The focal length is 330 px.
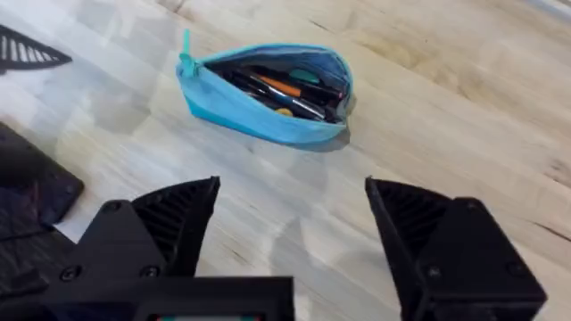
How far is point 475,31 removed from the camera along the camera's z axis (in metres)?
0.454

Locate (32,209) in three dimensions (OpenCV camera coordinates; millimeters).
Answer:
(-364, 77, 461)

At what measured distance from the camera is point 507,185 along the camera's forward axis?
40.5cm

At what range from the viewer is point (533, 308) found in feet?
0.328

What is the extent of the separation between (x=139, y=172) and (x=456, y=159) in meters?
0.432

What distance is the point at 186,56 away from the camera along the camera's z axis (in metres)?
0.381

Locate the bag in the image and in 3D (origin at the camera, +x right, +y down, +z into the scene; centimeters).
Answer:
(264, 90), at (-3.3, -8.6, 42.7)

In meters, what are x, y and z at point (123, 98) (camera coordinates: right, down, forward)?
(-0.252, -0.087, 0.496)

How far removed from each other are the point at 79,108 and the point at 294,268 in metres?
0.404

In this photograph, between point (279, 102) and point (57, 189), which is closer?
point (279, 102)

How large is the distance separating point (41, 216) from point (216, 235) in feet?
0.833

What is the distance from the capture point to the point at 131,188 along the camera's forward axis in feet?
1.521

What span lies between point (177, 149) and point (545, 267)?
489mm

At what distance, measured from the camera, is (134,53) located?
510mm

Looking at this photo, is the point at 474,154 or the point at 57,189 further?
the point at 57,189

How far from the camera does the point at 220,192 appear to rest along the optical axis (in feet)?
1.465

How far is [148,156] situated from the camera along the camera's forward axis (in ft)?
1.544

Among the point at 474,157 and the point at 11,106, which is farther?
the point at 11,106
